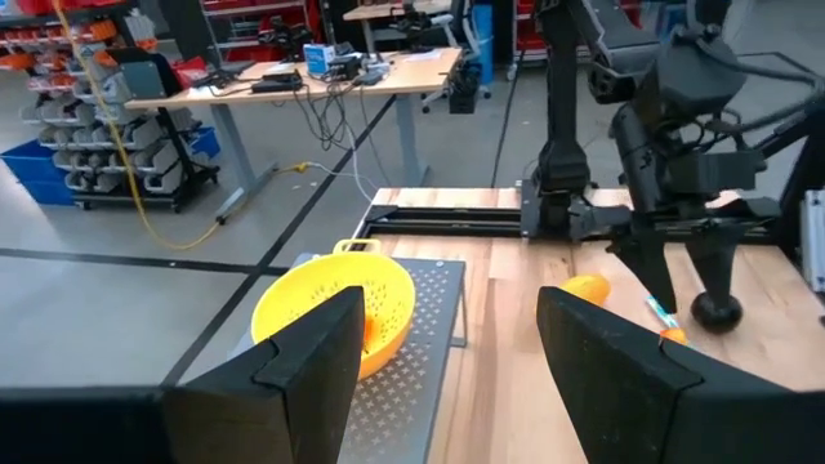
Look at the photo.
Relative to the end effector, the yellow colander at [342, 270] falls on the left.
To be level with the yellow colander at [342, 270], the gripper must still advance 0.316 m.
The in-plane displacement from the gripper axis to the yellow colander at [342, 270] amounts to 0.091 m to the left and 0.134 m down.
